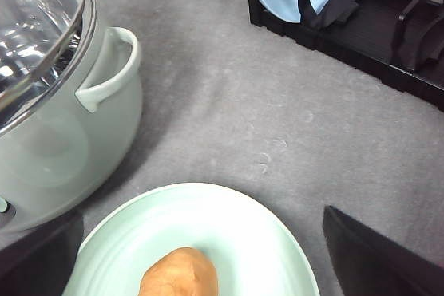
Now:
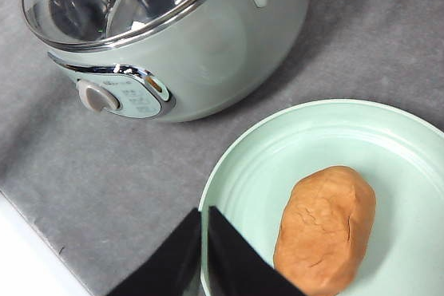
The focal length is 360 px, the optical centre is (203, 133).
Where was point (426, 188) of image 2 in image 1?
[255, 252]
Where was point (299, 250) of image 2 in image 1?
out of view
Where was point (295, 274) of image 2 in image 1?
out of view
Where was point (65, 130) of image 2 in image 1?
out of view
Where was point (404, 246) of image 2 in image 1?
out of view
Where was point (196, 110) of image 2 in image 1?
[41, 214]
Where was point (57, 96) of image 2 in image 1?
out of view
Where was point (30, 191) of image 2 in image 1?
out of view
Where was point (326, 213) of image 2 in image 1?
out of view
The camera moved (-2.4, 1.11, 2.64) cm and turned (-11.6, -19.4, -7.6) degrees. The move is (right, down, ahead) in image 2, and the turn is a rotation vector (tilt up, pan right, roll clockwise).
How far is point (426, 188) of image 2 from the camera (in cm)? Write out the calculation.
Match in image 1: (255, 252)
Lens distortion: small
With the camera's turn undone = (255, 252) rotated by (11.6, 19.4, 7.6) degrees = (372, 197)
Disparity in x = 372 − 426 = -54 px
Pixels from centre = 372 − 203 = 169 px
Depth = (focal length × move right − pixels from centre × move ahead) / disparity = (360 × (-2.4) − 169 × 2.64) / (-54) = (-864 − 446.16) / (-54) = -1310.16 / (-54) = 24.3 cm
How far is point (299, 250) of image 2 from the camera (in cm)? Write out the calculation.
Match in image 1: out of view, so can't triangulate
Depth ≈ 22.2 cm
